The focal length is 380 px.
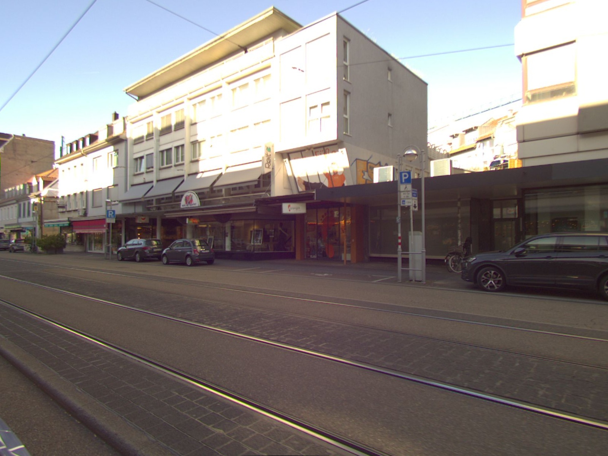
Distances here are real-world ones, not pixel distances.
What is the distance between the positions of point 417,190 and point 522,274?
4364mm

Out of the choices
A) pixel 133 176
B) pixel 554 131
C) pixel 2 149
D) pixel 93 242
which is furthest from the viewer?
pixel 2 149

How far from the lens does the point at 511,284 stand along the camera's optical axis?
1083 cm

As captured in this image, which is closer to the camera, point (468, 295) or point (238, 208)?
point (468, 295)

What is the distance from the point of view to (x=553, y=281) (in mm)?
10079

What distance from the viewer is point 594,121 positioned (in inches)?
508

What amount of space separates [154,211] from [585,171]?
28.0 meters

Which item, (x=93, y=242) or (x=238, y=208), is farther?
(x=93, y=242)

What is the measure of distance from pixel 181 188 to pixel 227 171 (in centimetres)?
433

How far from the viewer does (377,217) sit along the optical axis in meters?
20.8

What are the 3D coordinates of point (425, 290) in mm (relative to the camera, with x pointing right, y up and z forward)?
(3569, -1790, 11369)

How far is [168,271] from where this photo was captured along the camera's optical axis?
60.1ft

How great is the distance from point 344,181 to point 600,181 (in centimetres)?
1097

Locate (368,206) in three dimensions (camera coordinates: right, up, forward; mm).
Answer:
(3564, 1153, 21199)

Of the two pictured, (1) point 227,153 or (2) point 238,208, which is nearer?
(2) point 238,208

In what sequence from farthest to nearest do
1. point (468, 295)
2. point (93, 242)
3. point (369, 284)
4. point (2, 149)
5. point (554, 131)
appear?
point (2, 149) → point (93, 242) → point (554, 131) → point (369, 284) → point (468, 295)

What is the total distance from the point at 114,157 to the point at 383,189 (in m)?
30.5

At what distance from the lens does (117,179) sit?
34.7 metres

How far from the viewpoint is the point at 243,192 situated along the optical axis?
80.1ft

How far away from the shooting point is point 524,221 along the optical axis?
1438 cm

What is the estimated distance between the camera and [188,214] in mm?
24977

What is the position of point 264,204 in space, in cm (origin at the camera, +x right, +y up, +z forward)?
(-218, 126, 2079)

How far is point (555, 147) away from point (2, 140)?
299 feet
